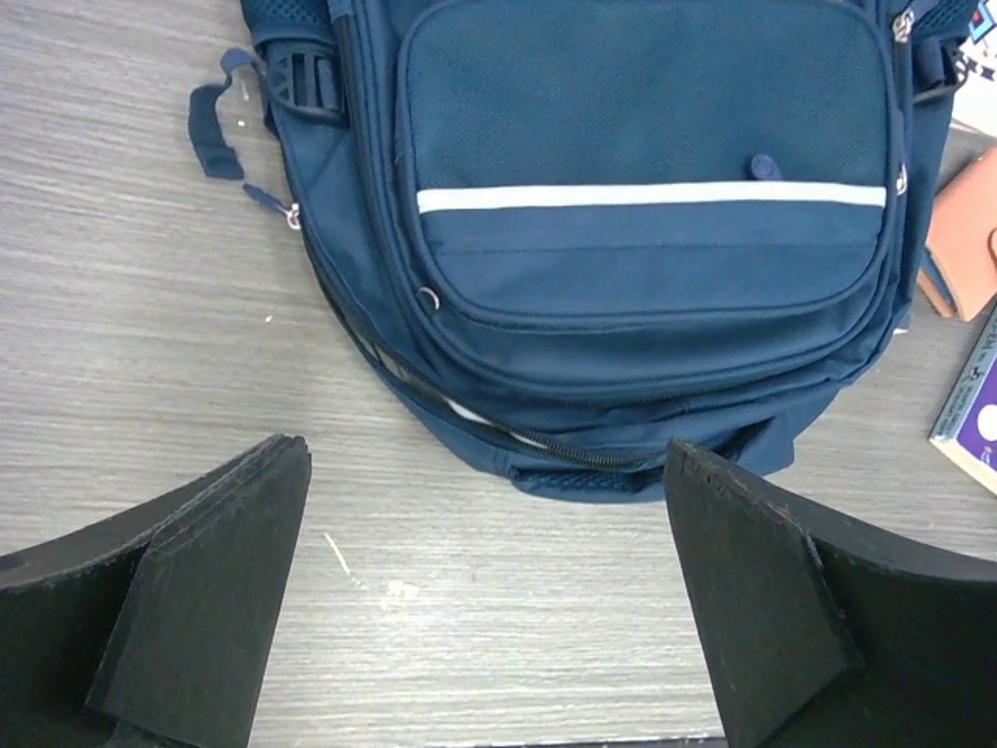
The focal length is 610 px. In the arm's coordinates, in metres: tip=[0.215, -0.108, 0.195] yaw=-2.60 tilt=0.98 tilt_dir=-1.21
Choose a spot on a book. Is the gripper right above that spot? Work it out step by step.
Book: pixel (963, 435)
Going straight down, the gripper lands at: (401, 440)
Error right in the image: about 0.362 m
Error up in the image: about -0.001 m
Image right, in the arm's axes = (cos(yaw), sin(yaw)) = (cos(-2.60), sin(-2.60)) = (-0.857, -0.516)
Image up, in the arm's axes = (-sin(yaw), cos(yaw)) = (0.516, -0.857)
Move = error right * image right + error up * image up = 0.362 * (-0.857, -0.516) + (-0.001) * (0.516, -0.857) = (-0.311, -0.186) m
New position = tip + move = (0.215, -0.108) + (-0.311, -0.186) = (-0.096, -0.294) m
Length of the move = sqrt((-0.311)^2 + (-0.186)^2) = 0.362 m
Lined up (within 0.02 m)? 0.362 >= 0.02, so no
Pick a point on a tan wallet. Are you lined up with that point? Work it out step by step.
Tan wallet: pixel (957, 279)
Going straight down, the gripper lands at: (401, 440)
Error right in the image: about 0.361 m
Error up in the image: about 0.102 m
Image right, in the arm's axes = (cos(yaw), sin(yaw)) = (cos(-2.60), sin(-2.60)) = (-0.857, -0.516)
Image up, in the arm's axes = (-sin(yaw), cos(yaw)) = (0.516, -0.857)
Move = error right * image right + error up * image up = 0.361 * (-0.857, -0.516) + 0.102 * (0.516, -0.857) = (-0.257, -0.274) m
New position = tip + move = (0.215, -0.108) + (-0.257, -0.274) = (-0.042, -0.382) m
Length of the move = sqrt((-0.257)^2 + (-0.274)^2) = 0.376 m
Lined up (within 0.02 m)? 0.376 >= 0.02, so no
